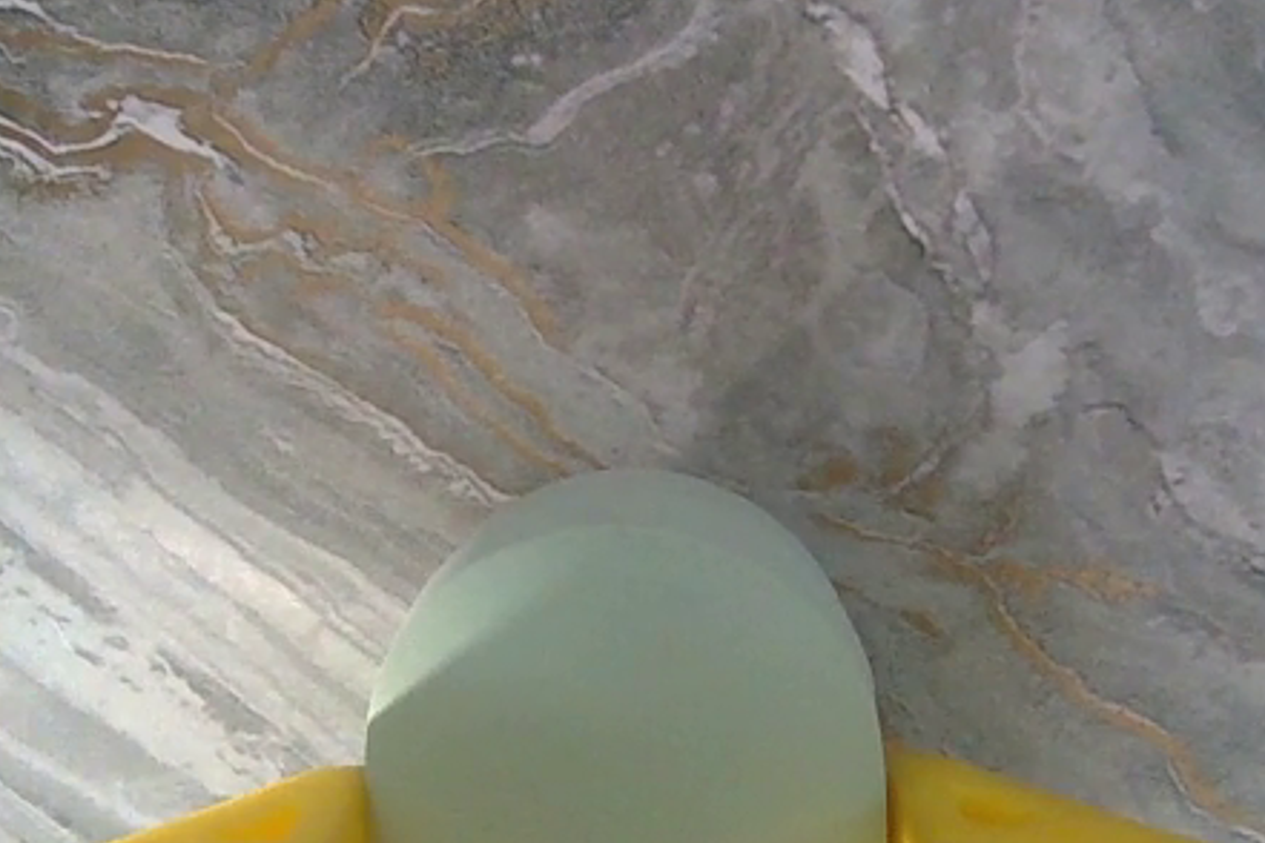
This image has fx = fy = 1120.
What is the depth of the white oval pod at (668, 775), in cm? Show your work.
Real size ≈ 3.9 cm
Edge pixels: (368, 775), (884, 775)
Apparent size = 884 − 368 = 516 px
Distance = focal length × real size / apparent size = 1120 × 3.9 / 516 = 8.5 cm
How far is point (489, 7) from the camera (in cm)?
10.1
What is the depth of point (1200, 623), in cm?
10.2
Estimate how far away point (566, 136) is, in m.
0.10
